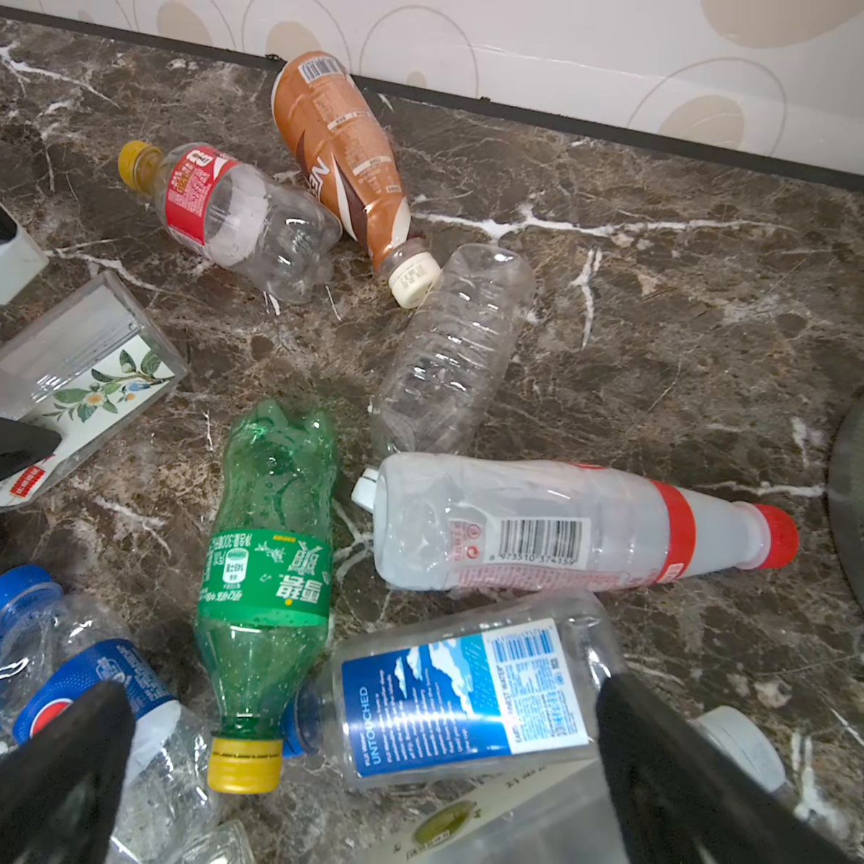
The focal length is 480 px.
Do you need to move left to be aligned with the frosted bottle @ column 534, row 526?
no
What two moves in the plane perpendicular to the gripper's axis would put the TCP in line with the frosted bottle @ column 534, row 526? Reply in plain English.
The sideways and vertical offset from the gripper's axis to the frosted bottle @ column 534, row 526 is 0.077 m right and 0.044 m down.
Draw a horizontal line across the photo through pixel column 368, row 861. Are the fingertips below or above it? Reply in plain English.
The fingertips appear above pixel column 368, row 861 in the photo.
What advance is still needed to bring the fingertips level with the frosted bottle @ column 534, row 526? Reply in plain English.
Along the tool axis, the frosted bottle @ column 534, row 526 sits beyond the tool tip by 0.108 m.
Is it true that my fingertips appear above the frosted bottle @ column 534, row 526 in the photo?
No.
